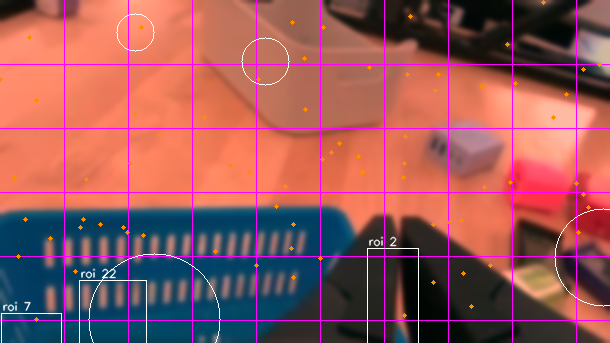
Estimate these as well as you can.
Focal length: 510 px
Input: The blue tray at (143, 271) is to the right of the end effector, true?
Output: Nope.
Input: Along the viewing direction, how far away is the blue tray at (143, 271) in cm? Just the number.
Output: 23.9
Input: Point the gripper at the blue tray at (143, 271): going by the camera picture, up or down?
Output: down
